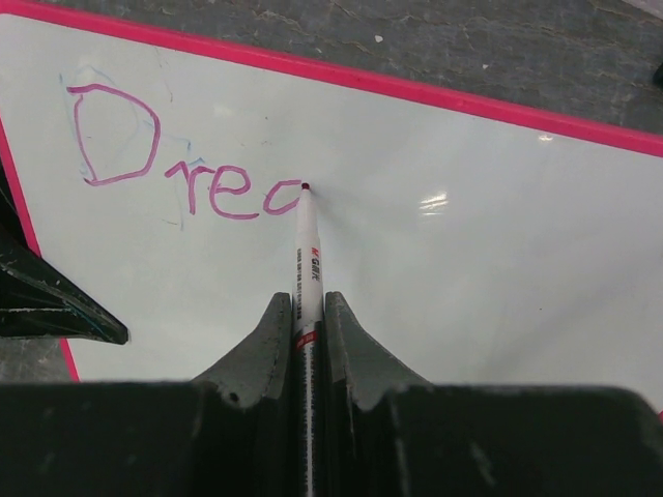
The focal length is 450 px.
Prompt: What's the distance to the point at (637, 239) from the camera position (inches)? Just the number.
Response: 6.9

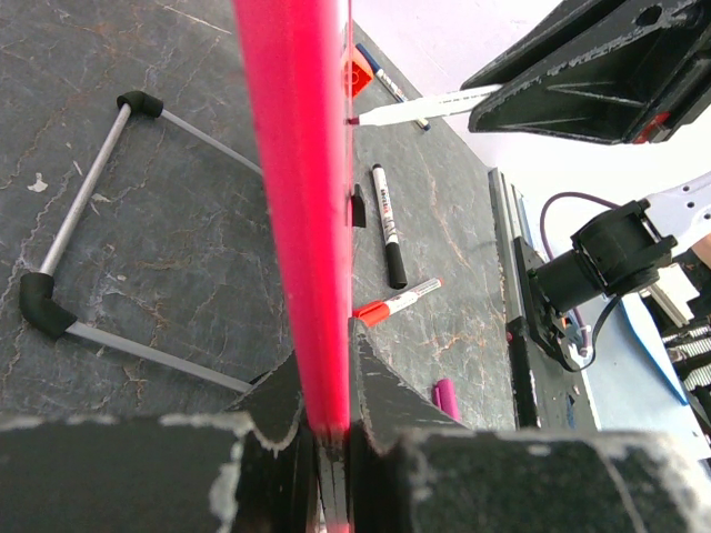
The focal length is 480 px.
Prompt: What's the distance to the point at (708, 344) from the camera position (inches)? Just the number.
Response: 114.6

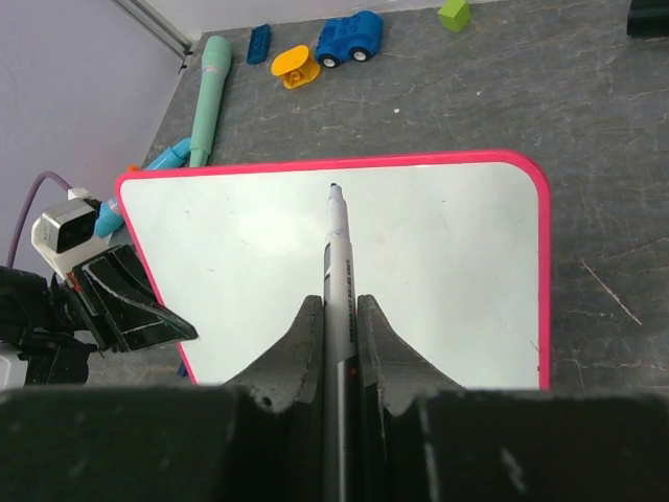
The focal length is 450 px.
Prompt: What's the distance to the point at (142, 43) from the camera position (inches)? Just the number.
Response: 32.6

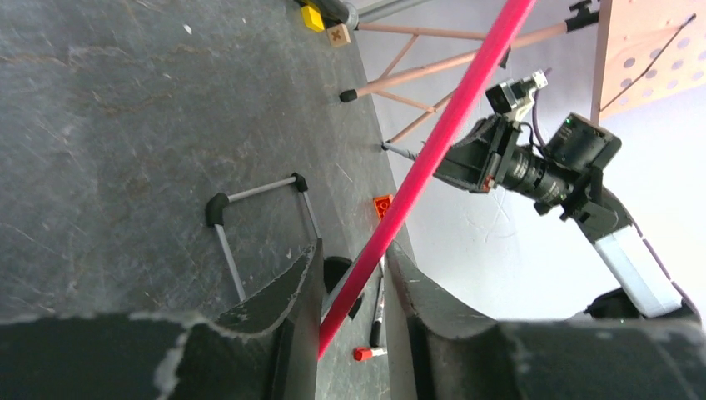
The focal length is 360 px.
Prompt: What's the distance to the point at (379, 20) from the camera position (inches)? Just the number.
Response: 33.7

